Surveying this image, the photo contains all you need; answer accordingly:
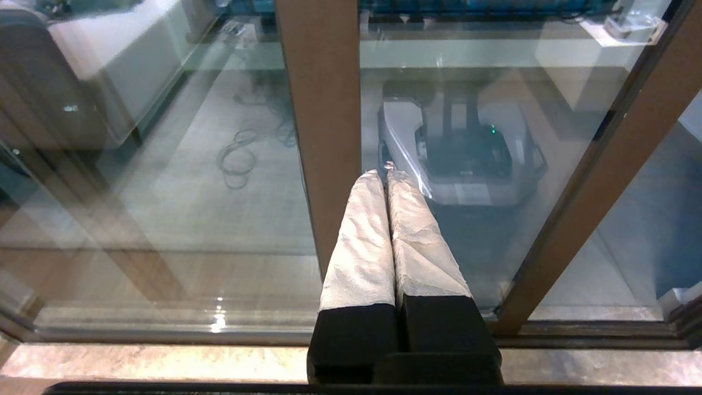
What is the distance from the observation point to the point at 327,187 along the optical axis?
26.3 centimetres

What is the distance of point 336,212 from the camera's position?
28.4cm

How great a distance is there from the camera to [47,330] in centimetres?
69.4

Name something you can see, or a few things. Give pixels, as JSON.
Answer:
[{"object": "floor track", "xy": [164, 323]}]

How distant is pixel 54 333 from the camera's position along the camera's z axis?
2.292ft
